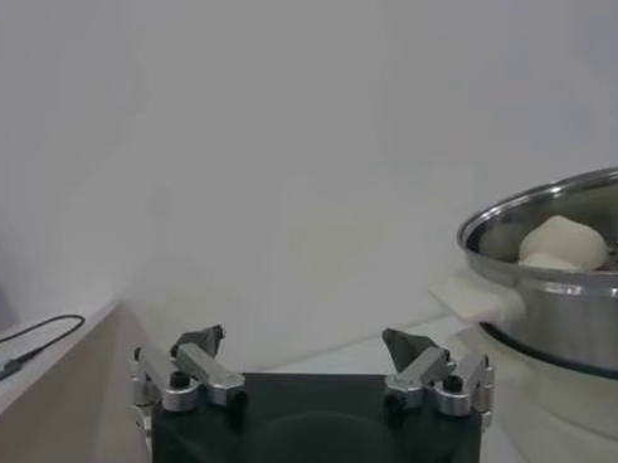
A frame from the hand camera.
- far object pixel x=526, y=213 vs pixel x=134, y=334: pixel x=134, y=334
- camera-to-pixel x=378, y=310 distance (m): 0.71
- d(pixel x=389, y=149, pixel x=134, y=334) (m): 0.53
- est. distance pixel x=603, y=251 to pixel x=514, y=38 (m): 0.37
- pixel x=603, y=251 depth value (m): 0.43
